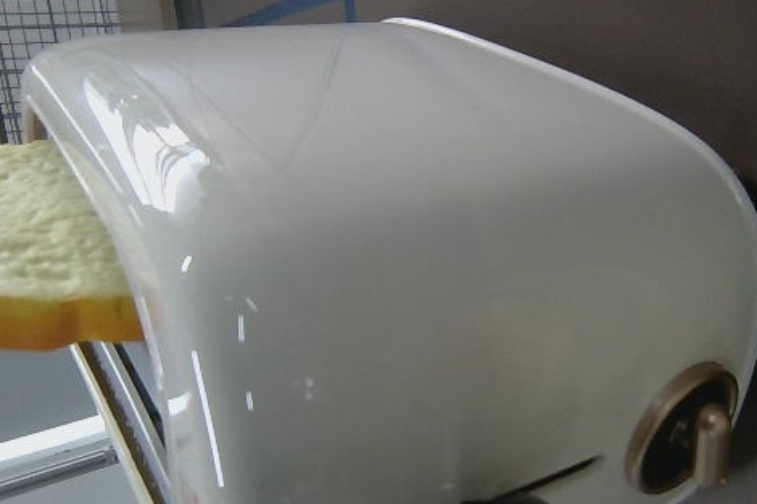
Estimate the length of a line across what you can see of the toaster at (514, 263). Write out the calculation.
Physical size ≈ 21.1 cm
Endpoints: (107, 364), (751, 205)
Size in the image = √((751 − 107)² + (364 − 205)²) = 663 px
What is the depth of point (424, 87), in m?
0.217
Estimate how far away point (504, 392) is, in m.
0.159
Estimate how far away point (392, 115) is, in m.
0.194
